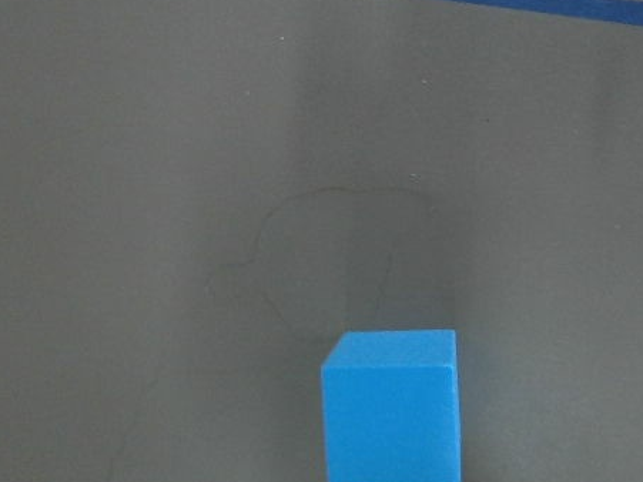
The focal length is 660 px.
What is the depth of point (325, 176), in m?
0.296
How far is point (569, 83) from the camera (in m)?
0.287
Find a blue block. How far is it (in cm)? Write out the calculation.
Pixel: (389, 381)
Endpoints: (324, 414), (458, 410)
Span in the image = sqrt((458 - 324)**2 + (414 - 410)**2) = 134 px
Physical span ~ 5.0 cm
Distance = focal length * physical span / span in the image = 660 * 5.0 / 134 = 24.6 cm
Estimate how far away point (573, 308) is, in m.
0.292
